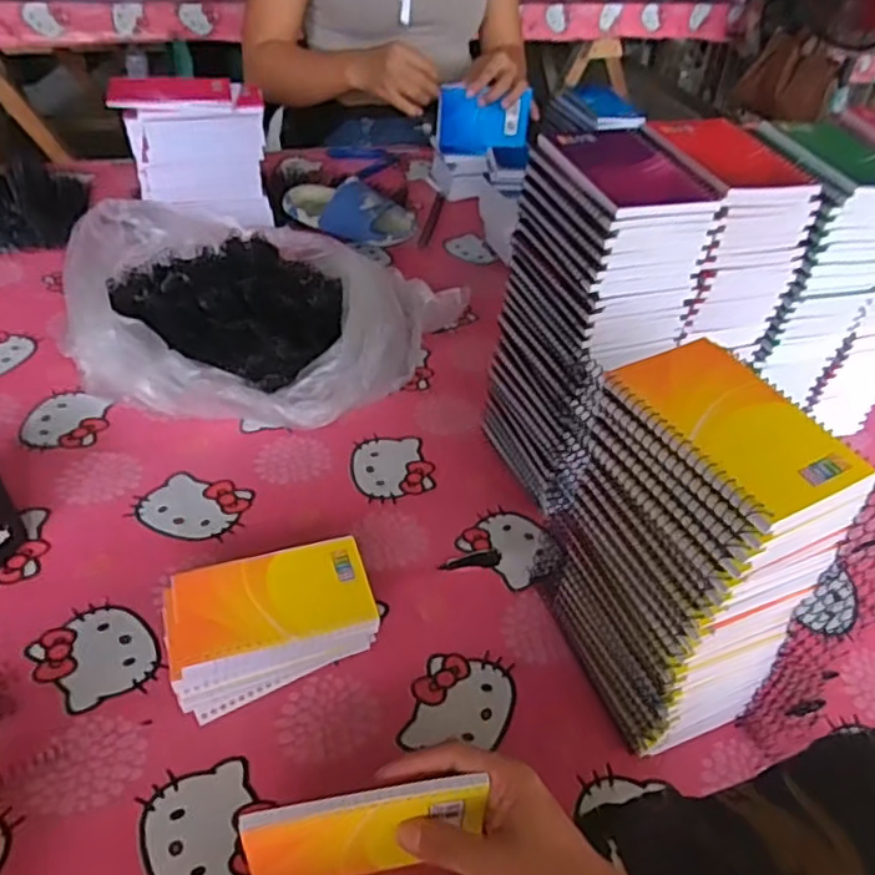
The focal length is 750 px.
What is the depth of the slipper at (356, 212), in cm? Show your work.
Edges: (291, 187), (413, 234)
True size across the line of sight ≈ 16.7 cm
Size in the image = sqrt((413 - 291)^2 + (234 - 187)^2) = 131 px
Distance = focal length * true size / size in the image = 750 * 16.7 / 131 = 95.6 cm
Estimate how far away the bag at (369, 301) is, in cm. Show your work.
Edges: (66, 246), (459, 322)
True size across the line of sight ≈ 40.6 cm
Size in the image = sqrt((459 - 66)^2 + (322 - 246)^2) = 400 px
Distance = focal length * true size / size in the image = 750 * 40.6 / 400 = 76.1 cm
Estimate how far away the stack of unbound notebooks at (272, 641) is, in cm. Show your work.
Edges: (166, 658), (371, 589)
True size across the line of sight ≈ 15.3 cm
Size in the image = sqrt((371 - 166)^2 + (658 - 589)^2) = 216 px
Distance = focal length * true size / size in the image = 750 * 15.3 / 216 = 53.1 cm
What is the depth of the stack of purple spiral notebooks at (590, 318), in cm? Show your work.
Edges: (642, 130), (529, 492)
True size across the line of sight ≈ 31.4 cm
Size in the image = sqrt((642 - 529)^2 + (492 - 130)^2) = 379 px
Distance = focal length * true size / size in the image = 750 * 31.4 / 379 = 62.1 cm
